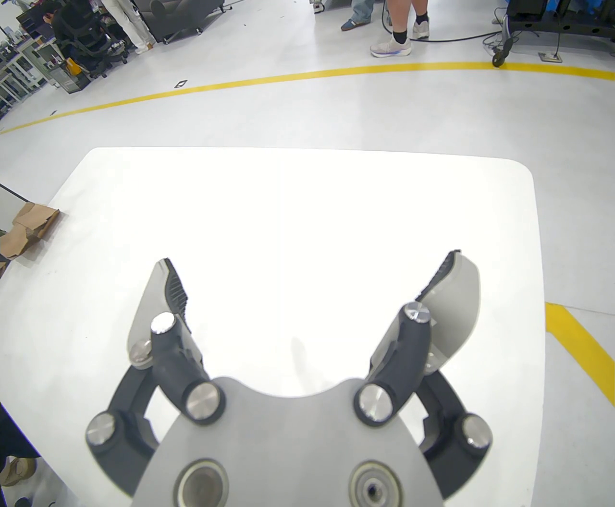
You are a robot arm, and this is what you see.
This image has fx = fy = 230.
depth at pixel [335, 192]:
0.350 metres
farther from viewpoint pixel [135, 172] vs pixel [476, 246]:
Pixel [135, 172]
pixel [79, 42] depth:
2.492 metres
